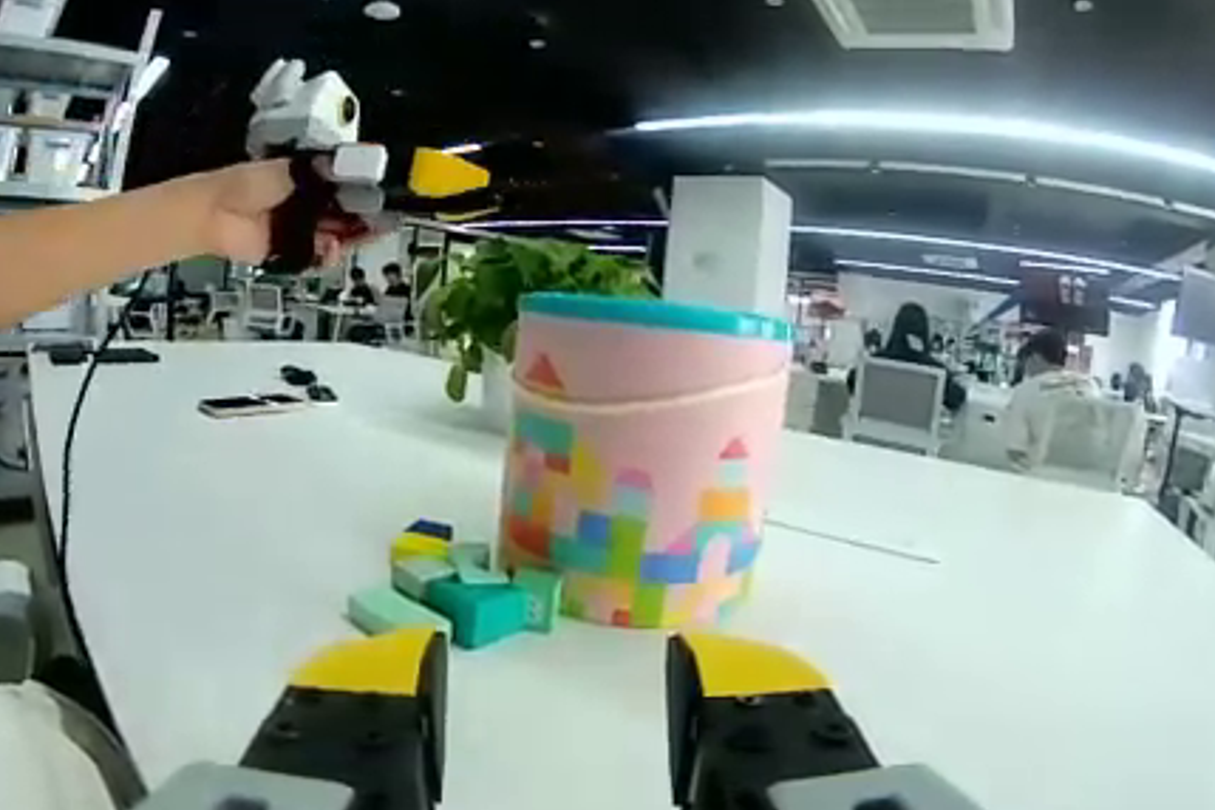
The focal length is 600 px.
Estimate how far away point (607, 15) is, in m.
2.935
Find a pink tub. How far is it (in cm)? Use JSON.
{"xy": [644, 465], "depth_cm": 33.7}
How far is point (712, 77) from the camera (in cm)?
345.5
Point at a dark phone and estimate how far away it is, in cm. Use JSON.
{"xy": [256, 406], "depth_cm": 83.0}
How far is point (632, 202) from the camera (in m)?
5.403
